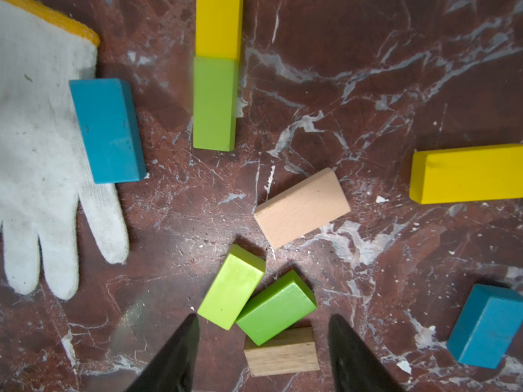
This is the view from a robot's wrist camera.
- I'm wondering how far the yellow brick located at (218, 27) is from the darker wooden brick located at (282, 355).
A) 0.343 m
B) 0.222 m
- B
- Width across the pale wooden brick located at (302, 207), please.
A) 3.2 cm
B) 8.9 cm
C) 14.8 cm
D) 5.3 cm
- A
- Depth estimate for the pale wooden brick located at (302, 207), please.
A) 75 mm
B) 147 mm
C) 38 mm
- B
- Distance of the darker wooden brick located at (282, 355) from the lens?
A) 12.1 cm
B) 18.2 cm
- B
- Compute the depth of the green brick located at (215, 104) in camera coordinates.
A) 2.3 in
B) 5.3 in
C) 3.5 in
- B
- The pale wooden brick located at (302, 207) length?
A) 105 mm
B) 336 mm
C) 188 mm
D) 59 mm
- D
